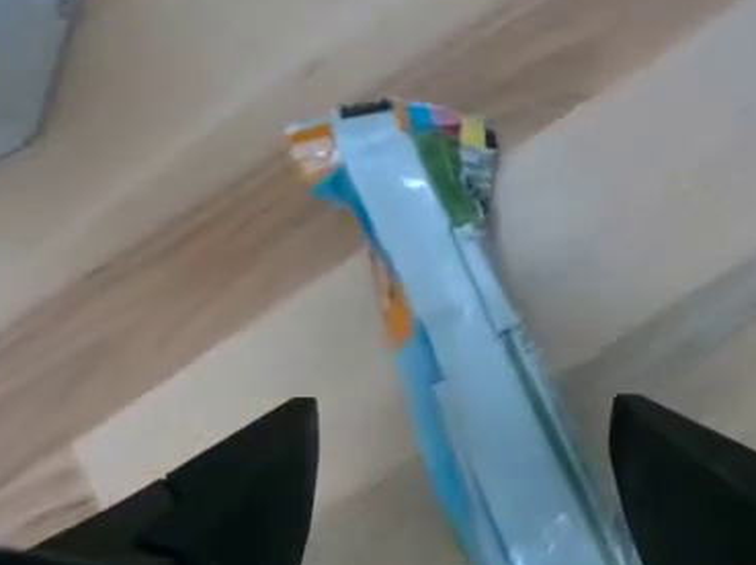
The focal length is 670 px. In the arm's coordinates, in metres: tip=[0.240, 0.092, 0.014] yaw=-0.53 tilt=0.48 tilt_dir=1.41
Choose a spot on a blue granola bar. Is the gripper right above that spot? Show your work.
Blue granola bar: at (464, 410)
Going straight down, the gripper lands at: (479, 421)
Offset right in the image ≈ -0.003 m
Offset up in the image ≈ 0.002 m
Image right, in the arm's axes = (cos(yaw), sin(yaw)) = (cos(-0.53), sin(-0.53)) = (0.863, -0.506)
Image up, in the arm's axes = (-sin(yaw), cos(yaw)) = (0.506, 0.863)
Move = offset right × image right + offset up × image up = -0.003 × (0.863, -0.506) + 0.002 × (0.506, 0.863) = (-0.002, 0.003) m
Goal = tip + move = (0.240, 0.092) + (-0.002, 0.003) = (0.238, 0.095) m
Distance to move = √((-0.002)² + 0.003²) = 0.004 m
Lined up (within 0.02 m)? 0.004 < 0.02, so yes
